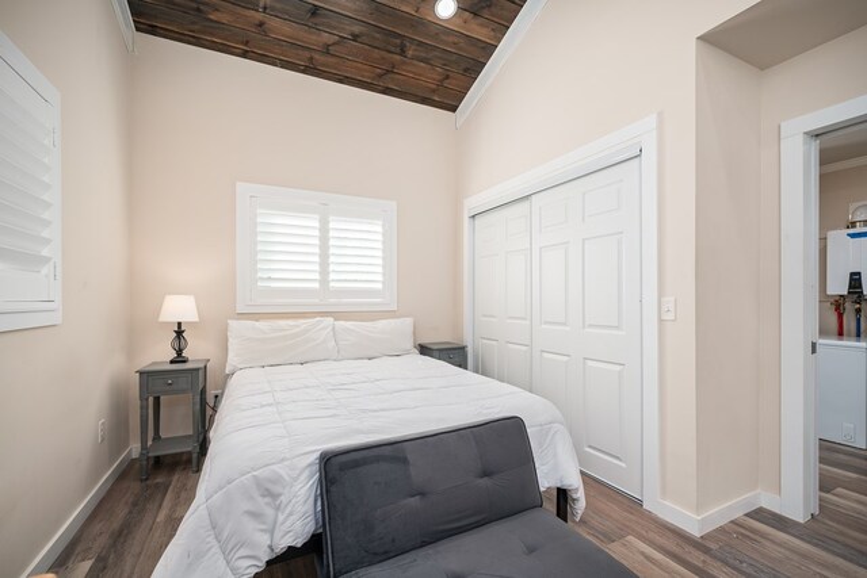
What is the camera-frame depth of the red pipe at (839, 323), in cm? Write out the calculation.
Edge pixels: (838, 309), (841, 337)
Physical size across the line of sight ~ 26.8 cm
Apparent size = sqrt((841 - 838)**2 + (337 - 309)**2) = 28 px
Focal length ~ 380 px
Distance from the camera = focal length * physical size / apparent size = 380 * 26.8 / 28 = 363.7 cm
